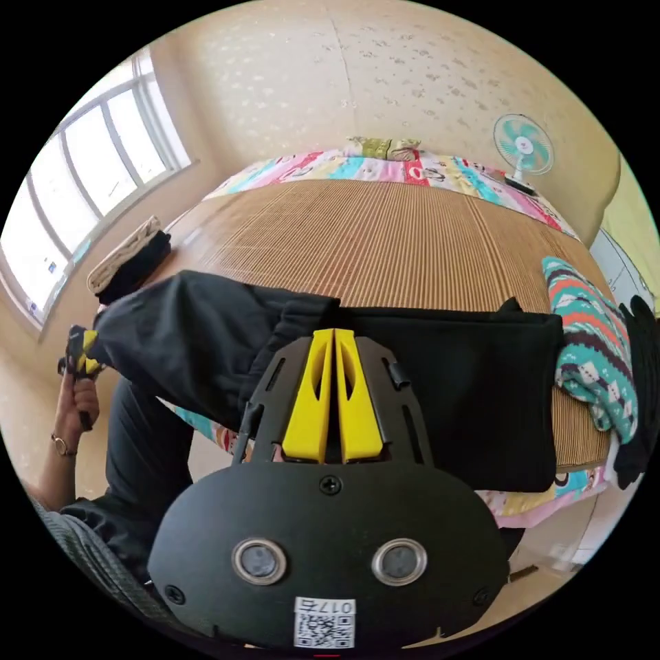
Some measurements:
Query: Using depth, how far is point (x=405, y=191) from point (x=314, y=280) (centimeters)?
Result: 45.6 cm
Query: Along the viewing direction, how far away is point (x=442, y=244) (centimeters)?
Result: 31.3 cm
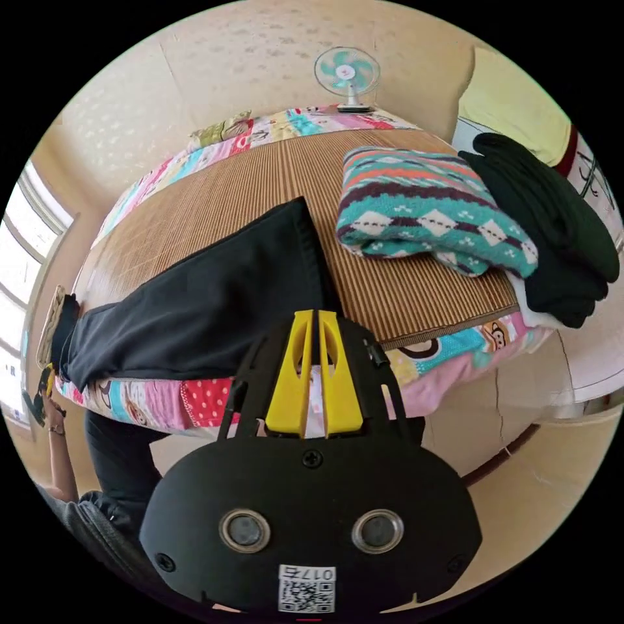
Query: Using depth, how far is point (x=177, y=371) from point (x=237, y=176) (centimeters)?
Result: 50.8 cm
Query: Along the viewing direction, how far away is point (x=283, y=294) (centimeters)?
Result: 22.9 cm
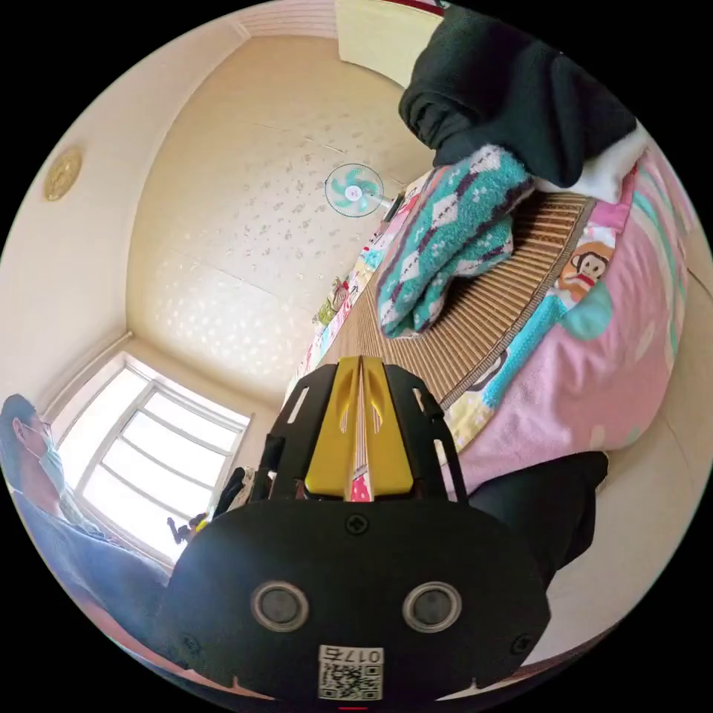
Query: Using depth, how far is point (x=490, y=213) from point (x=264, y=425) (centimeters)?
Result: 219.7 cm
Query: Along the viewing direction, how far away is point (x=252, y=275) (centimeters)?
Result: 141.8 cm
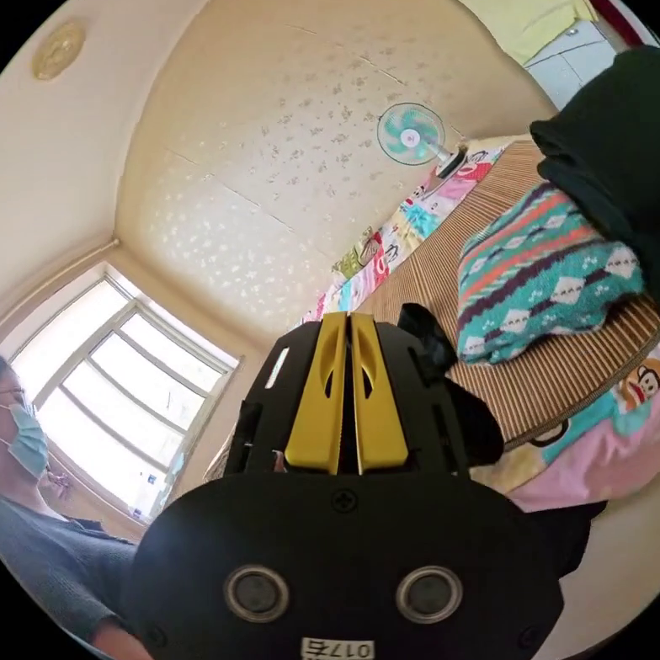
Query: Using depth, how far is point (x=525, y=380) from point (x=226, y=372) (centimeters)?
Result: 225.1 cm
Query: Along the viewing direction, how far away is point (x=242, y=302) (centimeters)?
Result: 198.7 cm
